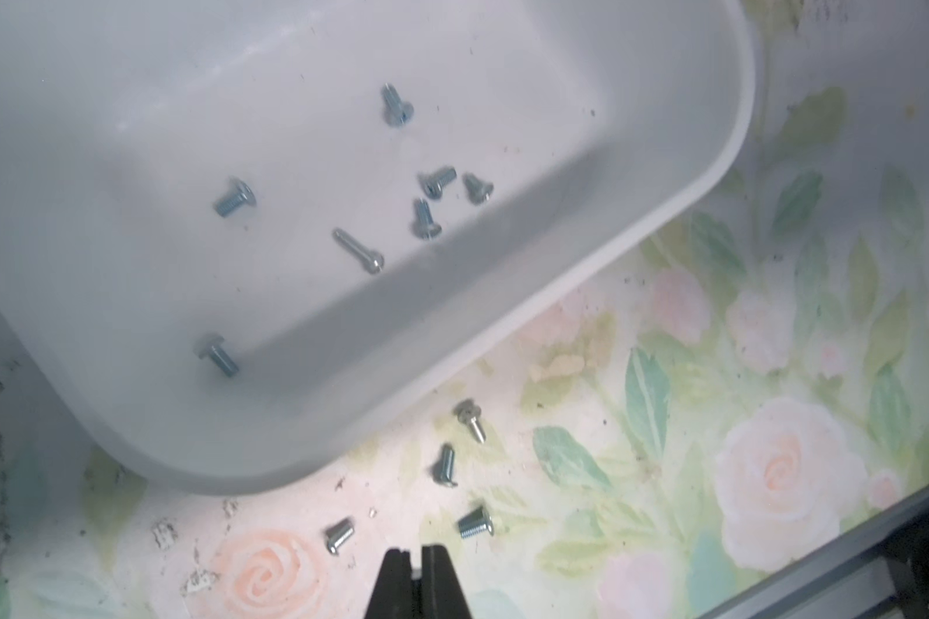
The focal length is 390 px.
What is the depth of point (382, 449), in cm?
18.2
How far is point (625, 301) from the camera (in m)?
0.20
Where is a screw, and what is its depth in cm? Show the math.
Position in the image: (369, 255)
Endpoints: (340, 229), (381, 269)
Size in the image = √((381 - 340)² + (269 - 229)²) = 57 px
Actual size ≈ 2.5 cm
Distance = focal length × actual size / size in the image = 390 × 2.5 / 57 = 17.1 cm
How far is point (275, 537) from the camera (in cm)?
17.4
